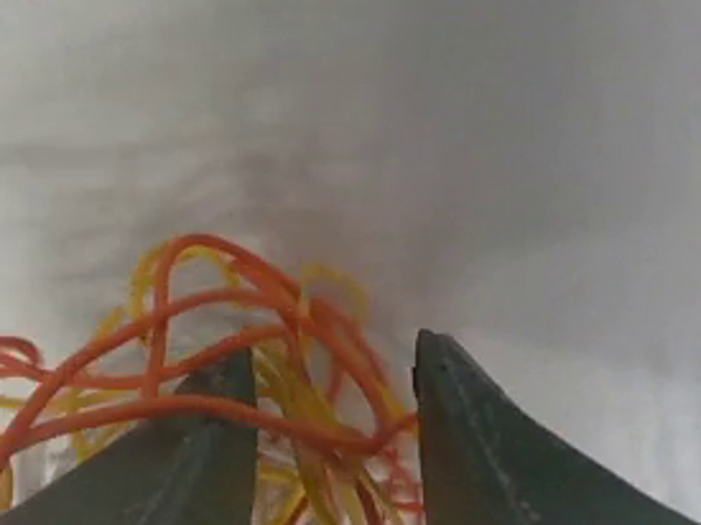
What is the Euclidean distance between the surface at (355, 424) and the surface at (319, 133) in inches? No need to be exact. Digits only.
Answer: 2
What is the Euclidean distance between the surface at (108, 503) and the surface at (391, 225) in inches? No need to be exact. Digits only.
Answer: 3
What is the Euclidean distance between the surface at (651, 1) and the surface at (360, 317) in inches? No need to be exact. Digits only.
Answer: 3
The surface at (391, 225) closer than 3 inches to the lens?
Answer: nope
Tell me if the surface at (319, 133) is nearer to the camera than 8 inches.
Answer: yep
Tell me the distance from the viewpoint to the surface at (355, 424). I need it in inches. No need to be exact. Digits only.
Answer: 7
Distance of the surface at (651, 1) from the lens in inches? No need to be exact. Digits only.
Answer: 5
